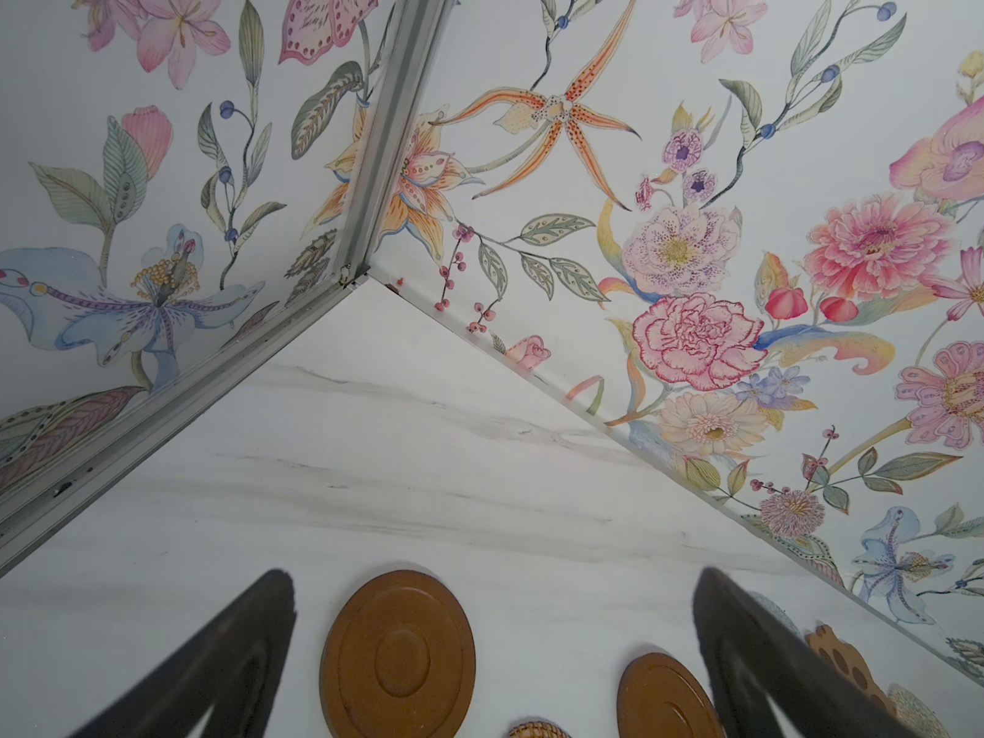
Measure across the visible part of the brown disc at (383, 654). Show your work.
Physical size ≈ 10.8 cm
Edges: (323, 654), (474, 654)
Size in pixels = 474 - 323 = 151 px
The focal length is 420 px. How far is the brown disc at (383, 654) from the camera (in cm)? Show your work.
Distance from the camera = focal length * physical size / size in pixels = 420 * 10.8 / 151 = 30.0 cm
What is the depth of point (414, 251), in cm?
57.5
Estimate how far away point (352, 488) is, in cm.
36.0
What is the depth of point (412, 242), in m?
0.569
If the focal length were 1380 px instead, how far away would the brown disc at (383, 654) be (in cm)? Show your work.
Distance from the camera = focal length * physical size / size in pixels = 1380 * 10.8 / 151 = 98.7 cm
